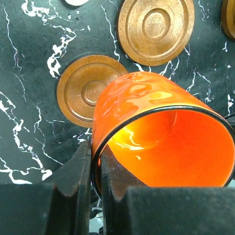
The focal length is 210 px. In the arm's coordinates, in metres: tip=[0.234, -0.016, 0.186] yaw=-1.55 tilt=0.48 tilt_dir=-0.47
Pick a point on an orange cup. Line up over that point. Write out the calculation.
Orange cup: at (135, 105)
Spot straight below the gripper: (69, 82)
Offset right in the image ≈ 0.018 m
Offset up in the image ≈ 0.037 m (as if seen from straight overhead; perspective puts the point's pixel below the landing spot)
Image right, in the arm's axes = (cos(yaw), sin(yaw)) = (cos(-1.55), sin(-1.55)) = (0.021, -1.000)
Image up, in the arm's axes = (-sin(yaw), cos(yaw)) = (1.000, 0.021)
Move = offset right · image right + offset up · image up = 0.018 · (0.021, -1.000) + 0.037 · (1.000, 0.021) = (0.037, -0.017) m
Goal = tip + move = (0.234, -0.016) + (0.037, -0.017) = (0.271, -0.033) m
Distance to move = √(0.037² + (-0.017)²) = 0.041 m
Lined up before the move (within 0.02 m)? 0.041 ≥ 0.02, so no
